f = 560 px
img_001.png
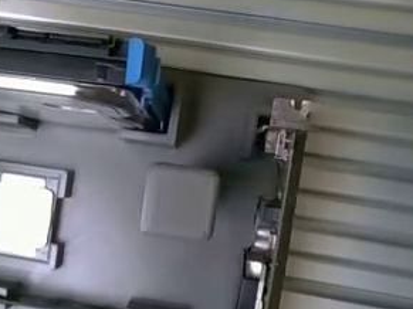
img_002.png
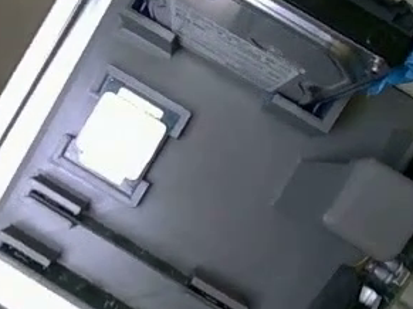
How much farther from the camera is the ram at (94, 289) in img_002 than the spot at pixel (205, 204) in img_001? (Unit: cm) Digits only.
10.9
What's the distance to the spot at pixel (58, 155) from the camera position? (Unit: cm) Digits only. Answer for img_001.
35.3
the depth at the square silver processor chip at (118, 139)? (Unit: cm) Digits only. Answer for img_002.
31.8
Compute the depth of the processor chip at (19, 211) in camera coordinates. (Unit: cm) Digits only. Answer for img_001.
33.7
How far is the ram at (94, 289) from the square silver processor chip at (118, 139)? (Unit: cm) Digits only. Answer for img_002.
9.1
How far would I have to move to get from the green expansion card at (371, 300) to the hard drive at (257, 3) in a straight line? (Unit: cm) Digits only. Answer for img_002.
15.1
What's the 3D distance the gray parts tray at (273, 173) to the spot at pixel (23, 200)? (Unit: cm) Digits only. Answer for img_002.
14.5
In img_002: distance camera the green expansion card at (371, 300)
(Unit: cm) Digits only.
26.7
